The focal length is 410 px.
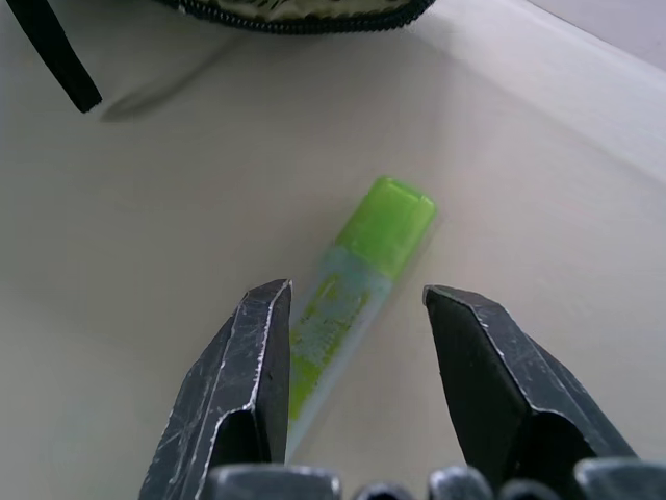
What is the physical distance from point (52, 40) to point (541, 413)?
18.5 cm

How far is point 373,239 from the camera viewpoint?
0.15 m

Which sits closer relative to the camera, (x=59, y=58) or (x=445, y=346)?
(x=445, y=346)

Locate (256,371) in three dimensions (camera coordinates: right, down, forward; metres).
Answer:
(-0.011, 0.018, 0.062)

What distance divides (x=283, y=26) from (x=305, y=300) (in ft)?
0.36

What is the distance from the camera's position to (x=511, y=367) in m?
0.06

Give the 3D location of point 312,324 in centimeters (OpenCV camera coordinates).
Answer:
(-0.5, 2.5, 14.0)

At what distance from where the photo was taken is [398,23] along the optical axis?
16.7 cm

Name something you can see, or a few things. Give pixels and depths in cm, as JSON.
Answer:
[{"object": "highlighter", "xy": [385, 219], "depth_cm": 15.5}]

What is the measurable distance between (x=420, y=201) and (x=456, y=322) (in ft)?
0.28

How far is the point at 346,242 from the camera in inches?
6.03

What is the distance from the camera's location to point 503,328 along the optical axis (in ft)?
0.23

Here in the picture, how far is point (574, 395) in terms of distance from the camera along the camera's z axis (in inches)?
2.37

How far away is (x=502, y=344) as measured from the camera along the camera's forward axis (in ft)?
0.22

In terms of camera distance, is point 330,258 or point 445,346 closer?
point 445,346

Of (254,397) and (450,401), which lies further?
(450,401)

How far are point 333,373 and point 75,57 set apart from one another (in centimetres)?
15.2

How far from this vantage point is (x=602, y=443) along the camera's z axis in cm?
5.5
